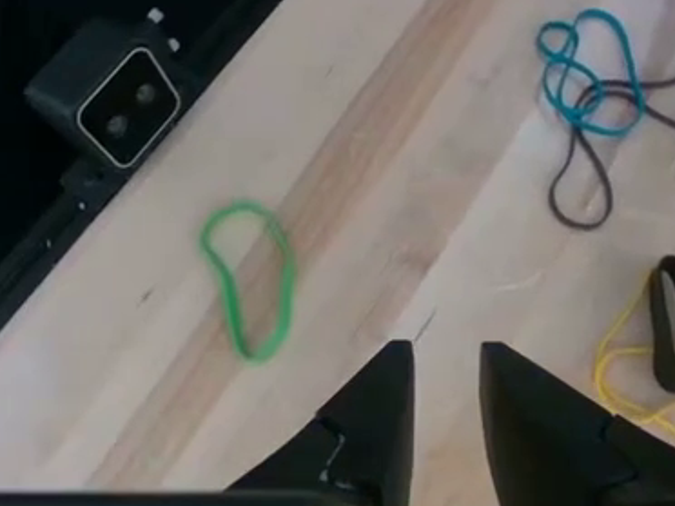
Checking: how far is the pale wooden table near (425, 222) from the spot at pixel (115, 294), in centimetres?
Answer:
That's roughly 14.1 centimetres.
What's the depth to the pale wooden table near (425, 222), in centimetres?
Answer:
The depth is 27.0 centimetres.
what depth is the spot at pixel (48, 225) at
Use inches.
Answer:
Somewhere near 11.0 inches.
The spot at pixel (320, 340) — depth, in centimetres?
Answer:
Close to 25.6 centimetres.
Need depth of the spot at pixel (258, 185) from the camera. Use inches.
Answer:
It's 11.1 inches away.
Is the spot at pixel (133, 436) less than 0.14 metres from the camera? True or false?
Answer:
false
